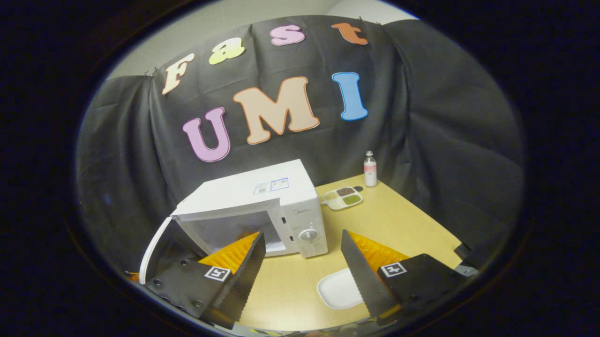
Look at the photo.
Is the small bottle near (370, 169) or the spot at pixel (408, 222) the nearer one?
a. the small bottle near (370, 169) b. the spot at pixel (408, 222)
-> b
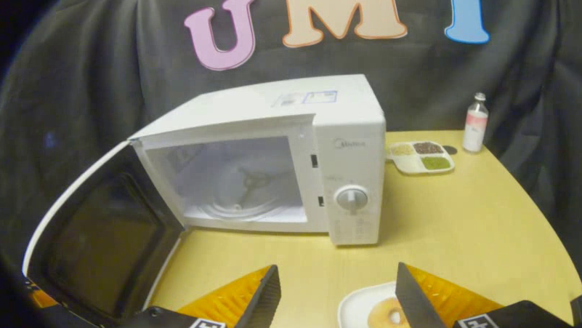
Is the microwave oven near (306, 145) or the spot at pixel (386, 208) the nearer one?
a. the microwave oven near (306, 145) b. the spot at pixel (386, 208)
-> a
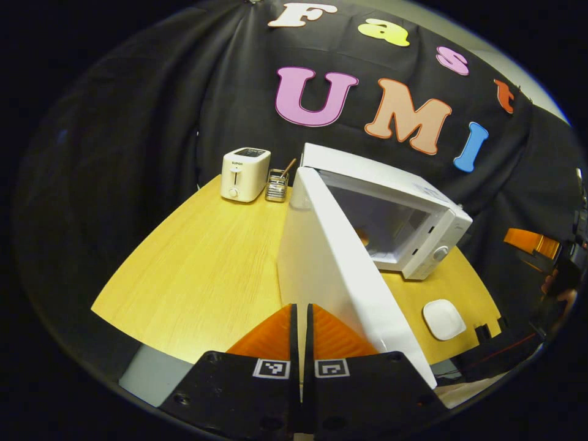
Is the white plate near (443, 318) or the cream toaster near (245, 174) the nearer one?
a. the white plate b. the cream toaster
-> a
